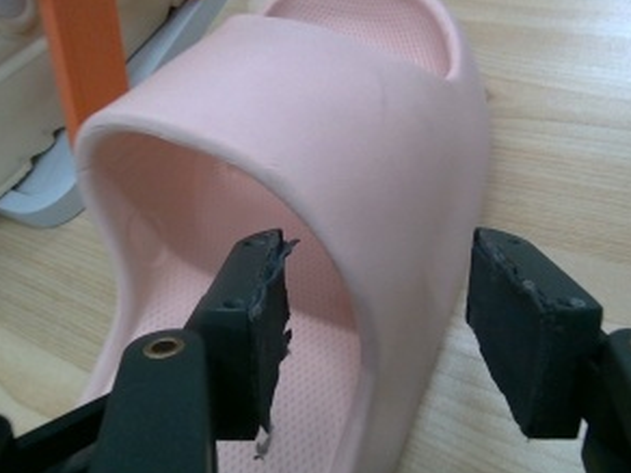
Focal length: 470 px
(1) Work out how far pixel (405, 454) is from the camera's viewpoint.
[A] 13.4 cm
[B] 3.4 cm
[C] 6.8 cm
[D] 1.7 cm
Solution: [A]
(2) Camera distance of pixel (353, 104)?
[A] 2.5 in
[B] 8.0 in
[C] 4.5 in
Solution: [C]
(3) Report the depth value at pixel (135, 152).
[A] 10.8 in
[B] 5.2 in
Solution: [B]
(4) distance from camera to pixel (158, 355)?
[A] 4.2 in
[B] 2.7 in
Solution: [B]
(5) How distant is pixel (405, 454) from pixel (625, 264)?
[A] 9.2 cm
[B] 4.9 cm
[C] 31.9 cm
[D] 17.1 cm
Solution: [A]
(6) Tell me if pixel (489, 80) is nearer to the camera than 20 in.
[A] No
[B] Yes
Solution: [B]
